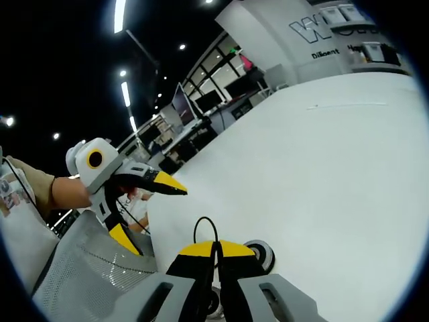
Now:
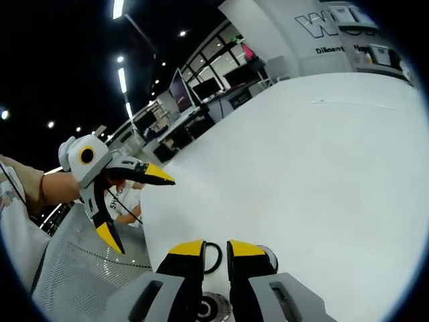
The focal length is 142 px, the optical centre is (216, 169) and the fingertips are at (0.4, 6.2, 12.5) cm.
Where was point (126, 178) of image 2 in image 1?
[136, 185]
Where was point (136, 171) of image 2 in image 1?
[145, 178]
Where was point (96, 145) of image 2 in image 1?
[105, 148]
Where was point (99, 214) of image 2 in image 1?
[112, 216]
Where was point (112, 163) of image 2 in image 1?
[122, 169]
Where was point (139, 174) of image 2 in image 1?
[149, 181]
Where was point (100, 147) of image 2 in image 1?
[109, 151]
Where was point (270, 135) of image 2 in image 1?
[268, 143]
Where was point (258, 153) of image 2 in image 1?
[257, 160]
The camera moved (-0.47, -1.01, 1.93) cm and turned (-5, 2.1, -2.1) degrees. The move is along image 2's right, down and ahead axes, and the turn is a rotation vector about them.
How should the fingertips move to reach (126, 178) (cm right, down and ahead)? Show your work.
Match in image 1: (136, 185)
Lens distortion: too large to triangulate
Depth by eye ≈ 19.4 cm
Right of the camera ≈ -14.4 cm
Down from the camera ≈ 1.4 cm
Offset = (right, down, depth) − fingertips = (-14.4, 1.4, 19.4) − (0.4, 6.2, 12.5) = (-14.8, -4.8, 6.9) cm
Would the fingertips close on that exact spot? no
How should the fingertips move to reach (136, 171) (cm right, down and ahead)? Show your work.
Match in image 1: (145, 178)
Lens distortion: too large to triangulate
Depth by eye ≈ 18.7 cm
Right of the camera ≈ -11.9 cm
Down from the camera ≈ 0.3 cm
Offset = (right, down, depth) − fingertips = (-11.9, 0.3, 18.7) − (0.4, 6.2, 12.5) = (-12.3, -5.9, 6.2) cm
Would the fingertips close on that exact spot? no
